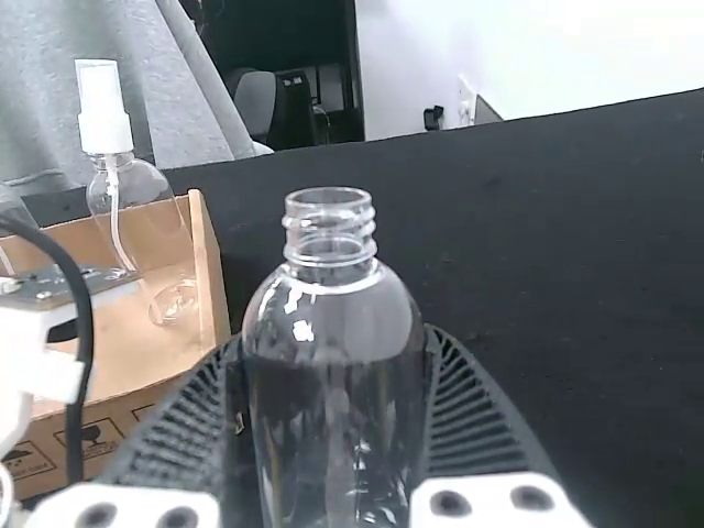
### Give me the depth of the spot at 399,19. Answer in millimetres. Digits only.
1138

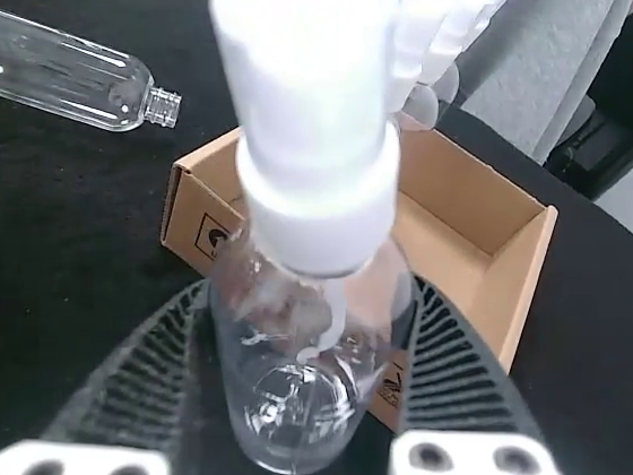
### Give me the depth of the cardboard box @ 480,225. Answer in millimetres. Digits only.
311

